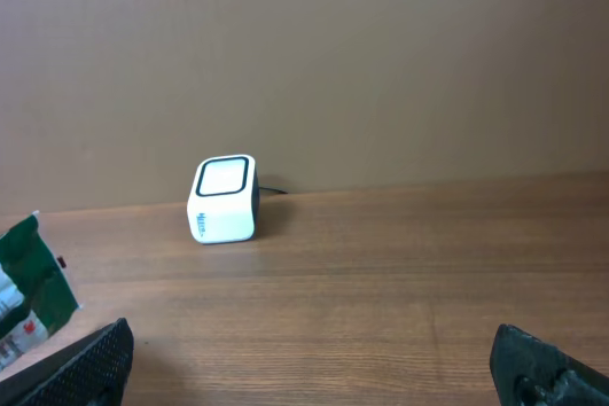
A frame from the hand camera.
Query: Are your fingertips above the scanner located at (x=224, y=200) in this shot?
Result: no
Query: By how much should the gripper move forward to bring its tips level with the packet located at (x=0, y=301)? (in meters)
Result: 0.089m
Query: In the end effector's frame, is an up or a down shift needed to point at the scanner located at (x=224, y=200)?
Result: down
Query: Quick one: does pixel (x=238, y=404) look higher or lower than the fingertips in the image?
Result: lower
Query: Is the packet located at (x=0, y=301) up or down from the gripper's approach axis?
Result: down
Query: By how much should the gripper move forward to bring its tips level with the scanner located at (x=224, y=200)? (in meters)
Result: 0.388m
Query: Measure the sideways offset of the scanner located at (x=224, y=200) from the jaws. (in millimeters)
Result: 121mm to the left
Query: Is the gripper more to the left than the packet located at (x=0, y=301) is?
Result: no
